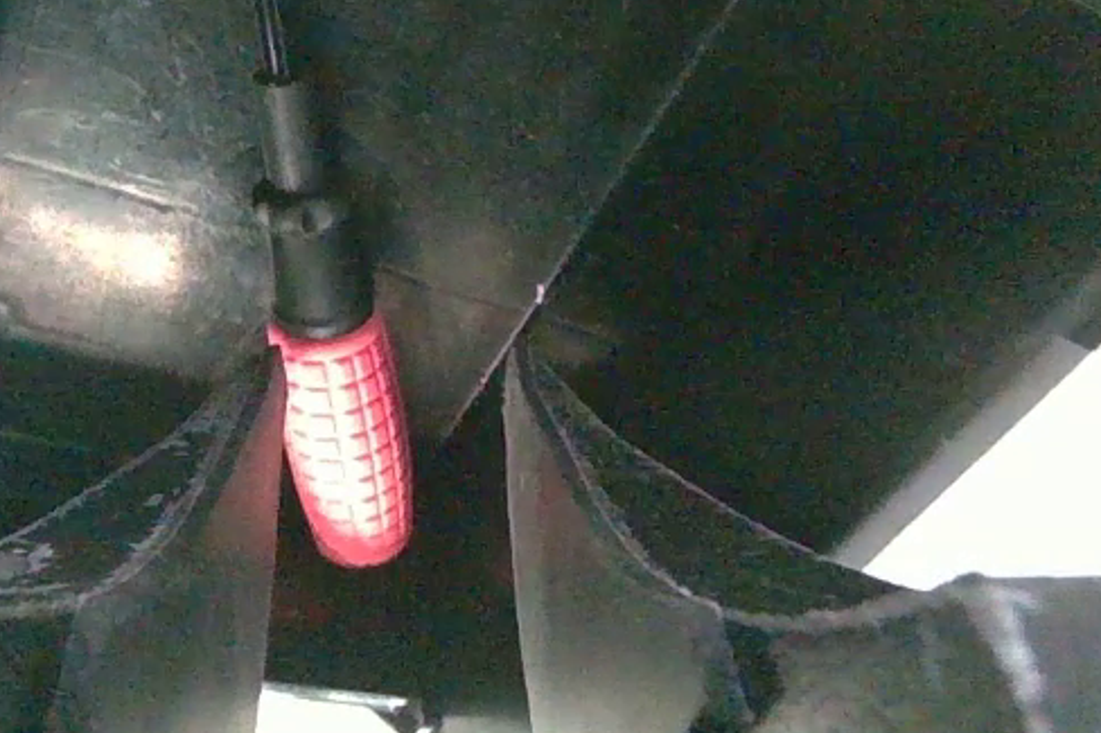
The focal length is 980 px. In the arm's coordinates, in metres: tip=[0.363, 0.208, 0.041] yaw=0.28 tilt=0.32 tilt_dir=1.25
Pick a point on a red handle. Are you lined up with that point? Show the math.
Red handle: at (346, 438)
Where the gripper would land: (377, 299)
Error right in the picture ≈ -0.007 m
Error up in the picture ≈ -0.022 m
Picture right, in the arm's axes = (cos(yaw), sin(yaw)) = (cos(0.28), sin(0.28)) = (0.961, 0.276)
Picture up, in the arm's axes = (-sin(yaw), cos(yaw)) = (-0.276, 0.961)
Move = error right · picture right + error up · picture up = -0.007 · (0.961, 0.276) + (-0.022) · (-0.276, 0.961) = (-0.001, -0.023) m
Target = tip + move = (0.363, 0.208) + (-0.001, -0.023) = (0.362, 0.185) m
Distance to move = √((-0.001)² + (-0.023)²) = 0.023 m
Lined up (within 0.02 m)? 0.023 ≥ 0.02, so no
